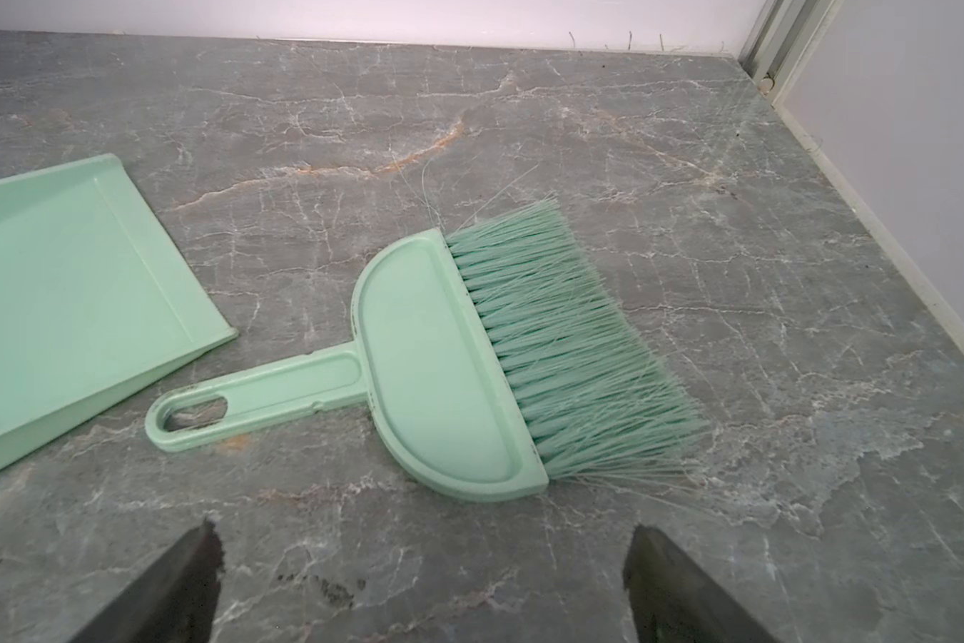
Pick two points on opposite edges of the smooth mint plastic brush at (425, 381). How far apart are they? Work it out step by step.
Physical size: about 19.6 cm
Endpoints: (161, 447), (635, 330)
Size in the image = sqrt((635 - 161)^2 + (447 - 330)^2) = 488 px
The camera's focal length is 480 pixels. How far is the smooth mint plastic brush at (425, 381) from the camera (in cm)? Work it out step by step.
Distance = focal length * physical size / size in the image = 480 * 19.6 / 488 = 19.3 cm
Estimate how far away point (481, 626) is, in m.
0.14
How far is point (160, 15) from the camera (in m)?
0.39
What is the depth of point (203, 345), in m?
0.20
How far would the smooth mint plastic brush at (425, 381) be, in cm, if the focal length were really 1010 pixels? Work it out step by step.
Distance = focal length * physical size / size in the image = 1010 * 19.6 / 488 = 40.6 cm
